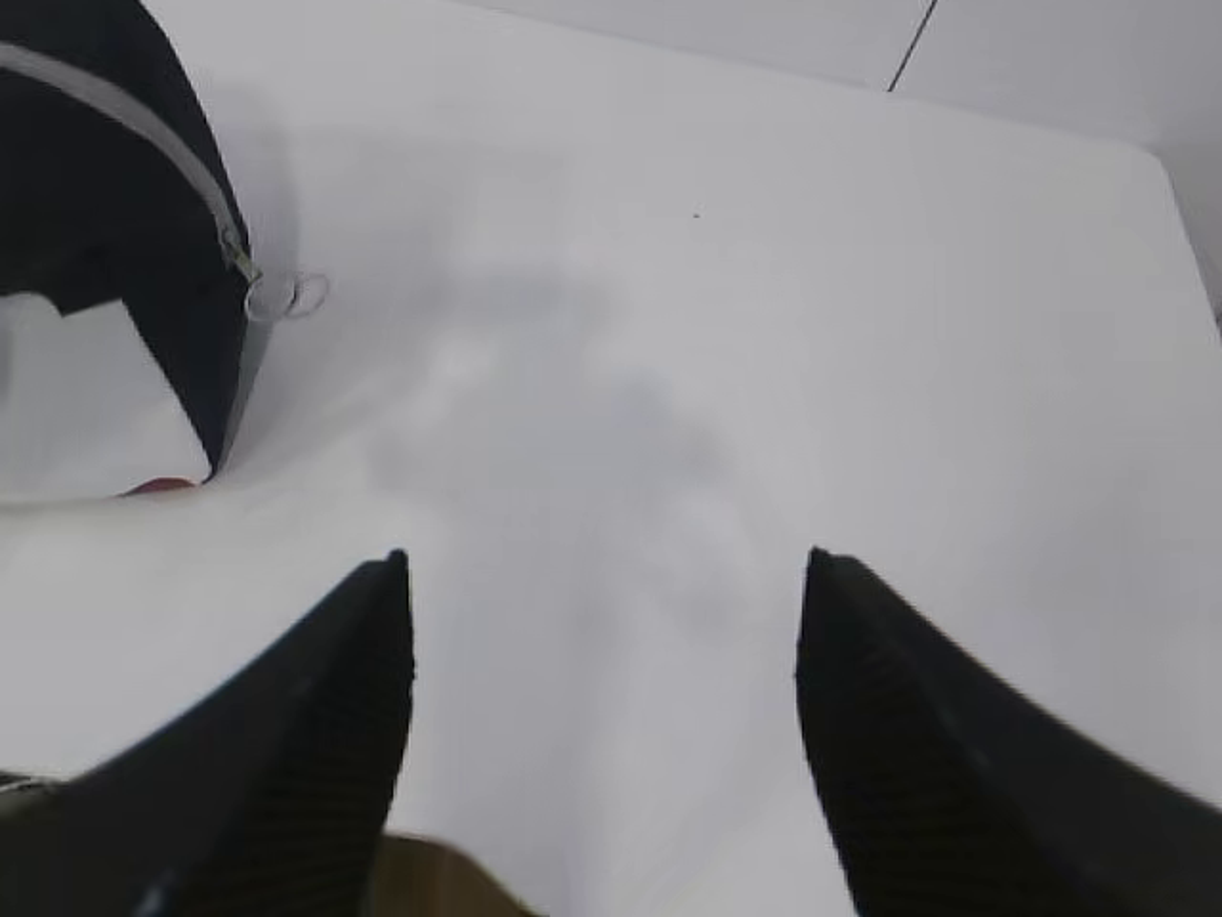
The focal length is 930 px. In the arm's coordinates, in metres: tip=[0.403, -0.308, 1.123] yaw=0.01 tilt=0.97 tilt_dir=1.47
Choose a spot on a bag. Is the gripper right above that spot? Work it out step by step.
Bag: pixel (128, 276)
Going straight down, the gripper lands at: (471, 872)
Error right in the picture ≈ -0.150 m
Error up in the picture ≈ 0.201 m
Picture right, in the arm's axes = (cos(yaw), sin(yaw)) = (cos(0.01), sin(0.01)) = (1.000, 0.010)
Picture up, in the arm's axes = (-sin(yaw), cos(yaw)) = (-0.010, 1.000)
Move = error right × picture right + error up × picture up = -0.150 × (1.000, 0.010) + 0.201 × (-0.010, 1.000) = (-0.152, 0.200) m
Goal = tip + move = (0.403, -0.308) + (-0.152, 0.200) = (0.251, -0.108) m
Length of the move = √((-0.152)² + 0.200²) = 0.251 m
Lined up (within 0.02 m)? 0.251 ≥ 0.02, so no
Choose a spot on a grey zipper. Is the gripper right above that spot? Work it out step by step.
Grey zipper: pixel (79, 85)
Going straight down, the gripper lands at: (471, 872)
Error right in the picture ≈ -0.157 m
Error up in the picture ≈ 0.231 m
Picture right, in the arm's axes = (cos(yaw), sin(yaw)) = (cos(0.01), sin(0.01)) = (1.000, 0.010)
Picture up, in the arm's axes = (-sin(yaw), cos(yaw)) = (-0.010, 1.000)
Move = error right × picture right + error up × picture up = -0.157 × (1.000, 0.010) + 0.231 × (-0.010, 1.000) = (-0.159, 0.229) m
Goal = tip + move = (0.403, -0.308) + (-0.159, 0.229) = (0.244, -0.079) m
Length of the move = √((-0.159)² + 0.229²) = 0.279 m
Lined up (within 0.02 m)? 0.279 ≥ 0.02, so no
